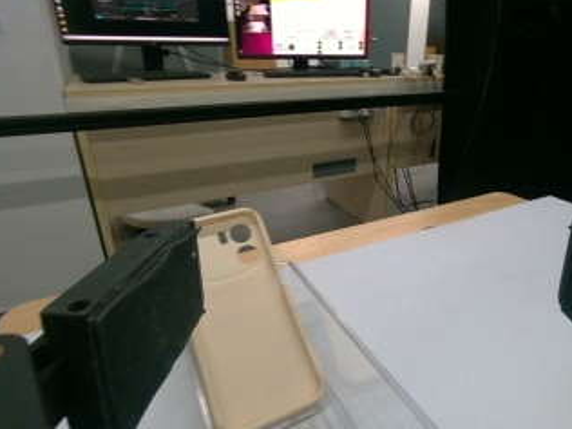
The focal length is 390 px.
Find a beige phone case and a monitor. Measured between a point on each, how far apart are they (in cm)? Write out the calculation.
Beige phone case: pixel (256, 359), depth ≈ 29.0 cm
Monitor: pixel (297, 28), depth ≈ 174.4 cm
Offset in the image plane ≈ 93.4 cm
Depth offset = 174.4 − 29.0 = 145.4 cm
Straight-line distance = √(offset in the image plane² + depth offset²) = √(93.4² + 145.4²) = 172.8 cm
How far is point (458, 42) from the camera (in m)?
1.452
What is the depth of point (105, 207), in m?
1.319
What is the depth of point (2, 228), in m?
1.161
